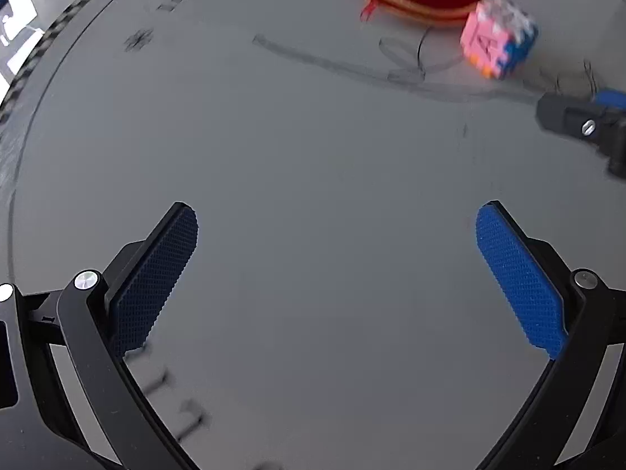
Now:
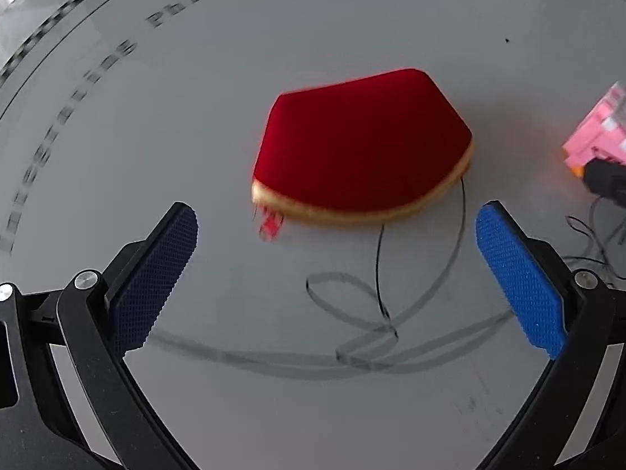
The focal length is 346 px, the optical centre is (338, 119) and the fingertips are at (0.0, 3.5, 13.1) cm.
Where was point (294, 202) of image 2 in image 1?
out of view
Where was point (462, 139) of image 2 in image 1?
[479, 0]
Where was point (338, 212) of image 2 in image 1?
[417, 5]
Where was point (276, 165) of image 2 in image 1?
out of view
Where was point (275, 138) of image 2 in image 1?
out of view
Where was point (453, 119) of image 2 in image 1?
out of view
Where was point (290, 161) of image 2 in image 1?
out of view
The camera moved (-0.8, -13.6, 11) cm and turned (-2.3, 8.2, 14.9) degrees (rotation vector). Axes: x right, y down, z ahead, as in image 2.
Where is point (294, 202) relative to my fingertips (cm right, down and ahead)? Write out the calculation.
In image 1: out of view, so can't triangulate
Estimated depth ≈ 12.7 cm
Right of the camera = (x - centre x) × depth / focal length = (294 - 338) × 12.7 / 346 = -1.6 cm
Down from the camera = (y - centre y) × depth / focal length = (202 - 119) × 12.7 / 346 = 3.0 cm
From the fingertips = (right, down, depth) - fingertips = (-1.6, 3.0, 12.7) - (0.0, 3.5, 13.1) = (-1.6, -0.5, -0.4) cm
Is that point where the fingertips would close? yes
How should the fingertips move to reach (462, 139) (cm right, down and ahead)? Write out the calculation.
In image 1: (479, 0)
Lens distortion: too large to triangulate
Estimated depth ≈ 14.5 cm
Right of the camera ≈ 5.4 cm
Down from the camera ≈ 0.9 cm
From the fingertips = (right, down, depth) - fingertips = (5.4, 0.9, 14.5) - (0.0, 3.5, 13.1) = (5.4, -2.6, 1.4) cm
Is that point where the fingertips would close? no
